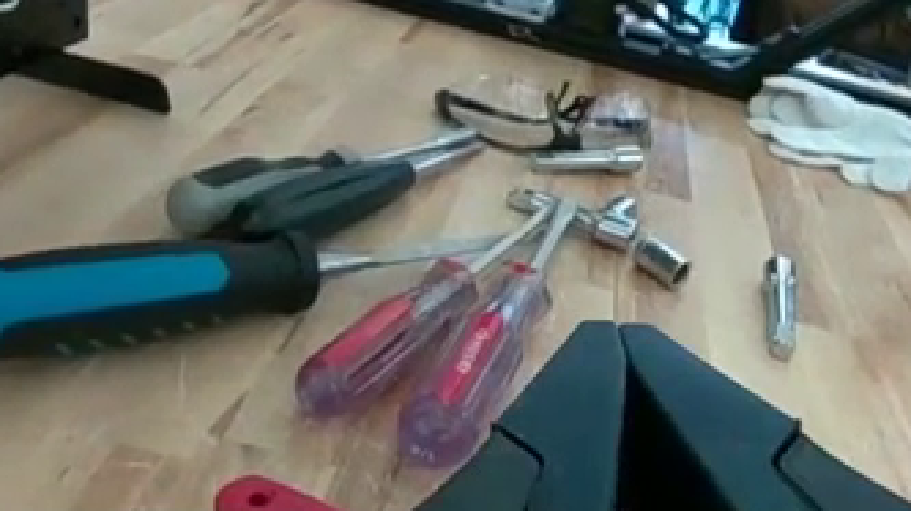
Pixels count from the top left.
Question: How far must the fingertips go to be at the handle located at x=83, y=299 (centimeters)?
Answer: 24.5 cm

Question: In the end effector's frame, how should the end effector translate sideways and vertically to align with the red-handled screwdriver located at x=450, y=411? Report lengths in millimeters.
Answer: left 39 mm; down 115 mm

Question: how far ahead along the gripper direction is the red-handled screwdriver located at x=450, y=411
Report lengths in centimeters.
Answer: 16.9 cm

